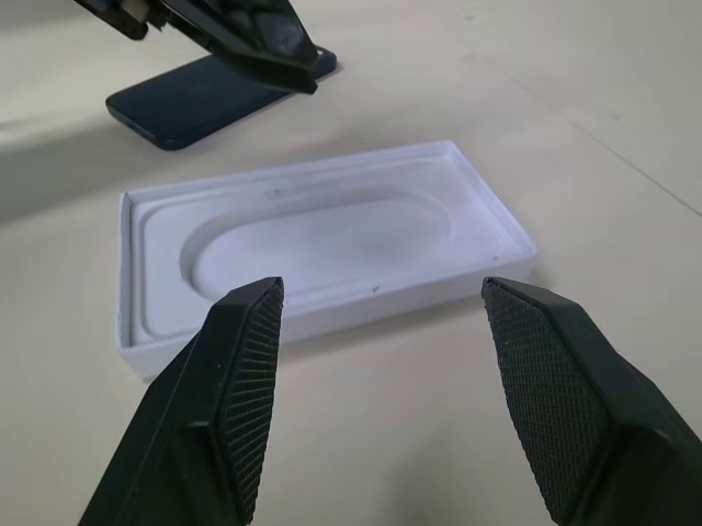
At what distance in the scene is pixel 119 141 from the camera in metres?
0.273

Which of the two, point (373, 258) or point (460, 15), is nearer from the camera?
point (373, 258)

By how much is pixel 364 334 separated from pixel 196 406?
0.115 meters

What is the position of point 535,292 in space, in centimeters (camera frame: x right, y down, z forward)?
(3.8, 0.6, 8.7)

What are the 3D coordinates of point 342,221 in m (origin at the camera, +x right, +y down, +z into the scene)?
(-0.002, -0.020, 0.217)

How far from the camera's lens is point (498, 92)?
30.8 centimetres

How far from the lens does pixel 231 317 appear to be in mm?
74

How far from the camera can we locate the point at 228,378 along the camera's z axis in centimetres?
6.4

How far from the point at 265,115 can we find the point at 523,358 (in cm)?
25.6

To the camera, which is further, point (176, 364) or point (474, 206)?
point (474, 206)

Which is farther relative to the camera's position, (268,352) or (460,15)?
(460,15)

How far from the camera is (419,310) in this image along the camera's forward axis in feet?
0.591

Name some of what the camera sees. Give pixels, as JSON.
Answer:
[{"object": "phone", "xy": [208, 96]}]

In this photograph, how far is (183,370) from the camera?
66 mm

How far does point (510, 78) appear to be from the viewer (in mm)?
322

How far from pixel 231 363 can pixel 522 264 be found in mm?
156

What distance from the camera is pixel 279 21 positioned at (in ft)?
0.465

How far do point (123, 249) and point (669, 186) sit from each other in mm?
282
